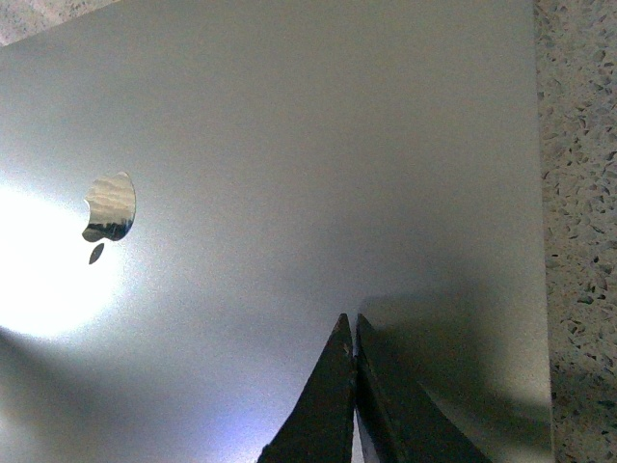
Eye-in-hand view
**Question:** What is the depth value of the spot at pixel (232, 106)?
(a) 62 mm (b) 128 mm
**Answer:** (b)

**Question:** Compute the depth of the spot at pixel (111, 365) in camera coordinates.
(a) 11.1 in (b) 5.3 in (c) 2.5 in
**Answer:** (b)

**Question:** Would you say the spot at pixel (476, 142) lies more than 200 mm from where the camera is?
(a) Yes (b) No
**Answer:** (b)

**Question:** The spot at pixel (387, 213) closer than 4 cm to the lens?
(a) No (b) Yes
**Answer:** (a)

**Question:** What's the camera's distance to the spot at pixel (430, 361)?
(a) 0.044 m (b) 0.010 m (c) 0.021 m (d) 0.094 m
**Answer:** (d)

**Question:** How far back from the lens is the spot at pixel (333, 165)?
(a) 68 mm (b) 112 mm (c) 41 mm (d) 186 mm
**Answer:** (b)

